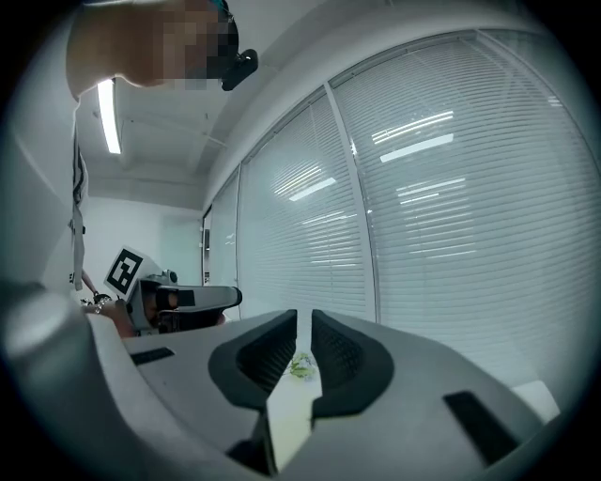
- measured depth of the point at column 409, row 127 (cm): 36
- camera range to the point at column 251, row 313 (cm): 95
- the point at column 231, row 315 z-depth (cm): 119
- the point at column 202, row 207 depth from viewpoint (cm): 264
- range to the point at column 324, row 194 (cm): 61
- Distance (the point at column 372, row 220, the point at column 231, row 315) (cm): 143
- which nearer the point at column 372, row 220 or the point at column 314, row 226: point at column 372, row 220
- the point at column 314, row 226 to the point at column 251, row 313 straight line (cm): 81
